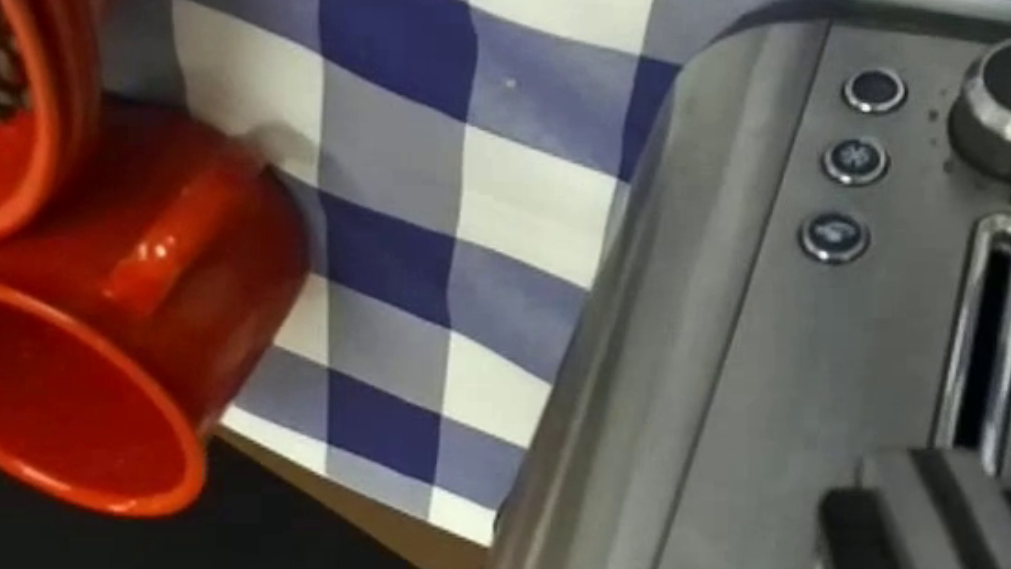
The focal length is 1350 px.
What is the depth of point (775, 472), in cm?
21.5
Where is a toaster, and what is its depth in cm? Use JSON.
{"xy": [1002, 241], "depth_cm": 23.9}
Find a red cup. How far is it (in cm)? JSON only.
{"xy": [153, 256], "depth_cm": 33.9}
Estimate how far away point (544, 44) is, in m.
0.318
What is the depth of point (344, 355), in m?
0.439
